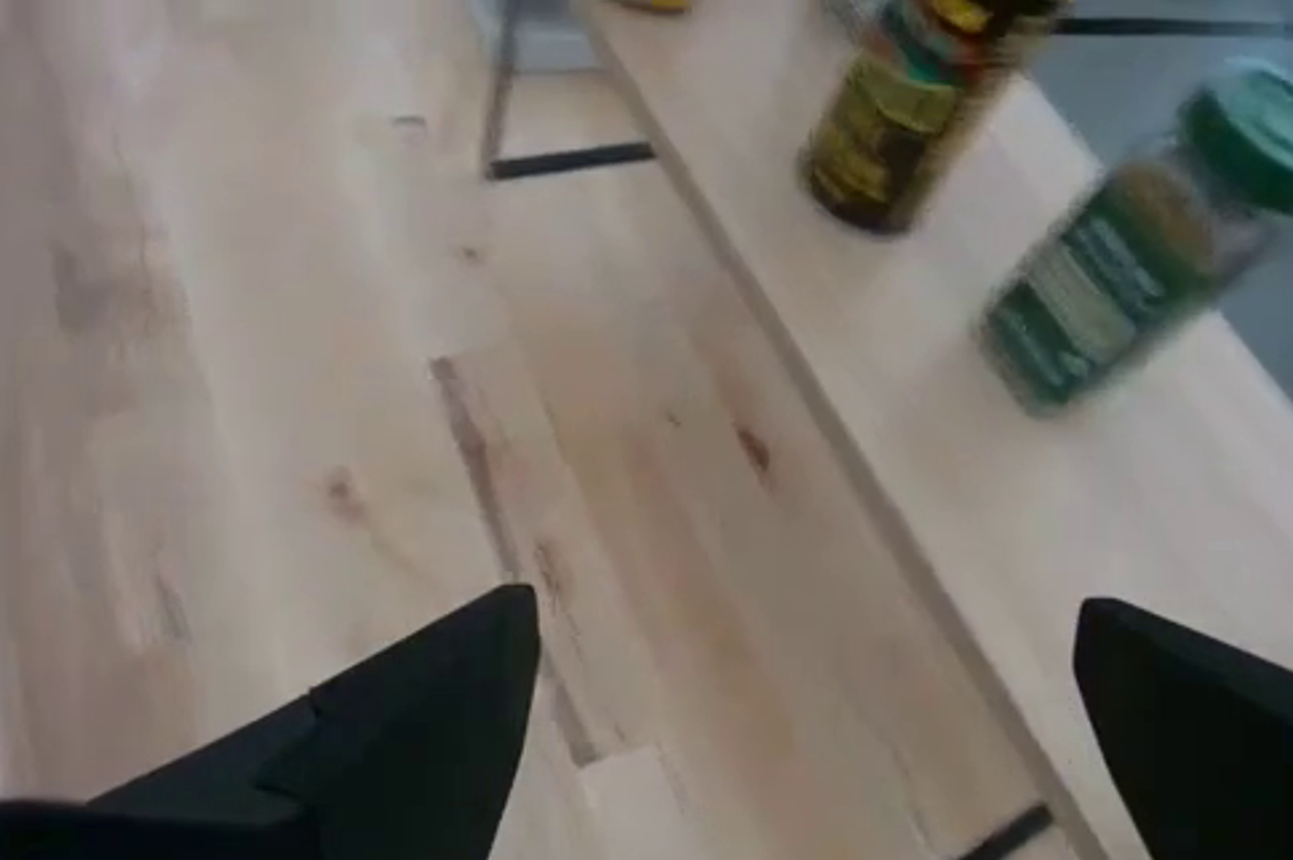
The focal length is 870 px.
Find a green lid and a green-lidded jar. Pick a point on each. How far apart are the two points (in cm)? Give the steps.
Green lid: pixel (1275, 140), depth: about 21.1 cm
Green-lidded jar: pixel (1174, 225), depth: about 23.0 cm
Gap across the image: about 2.2 cm
Depth gap = 23.0 - 21.1 = 1.9 cm
Straight-line distance = sqrt(gap across the image^2 + depth gap^2) = sqrt(2.2^2 + 1.9^2) = 2.9 cm
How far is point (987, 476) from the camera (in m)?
0.273
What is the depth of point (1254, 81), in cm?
22.1
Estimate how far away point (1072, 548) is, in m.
0.271
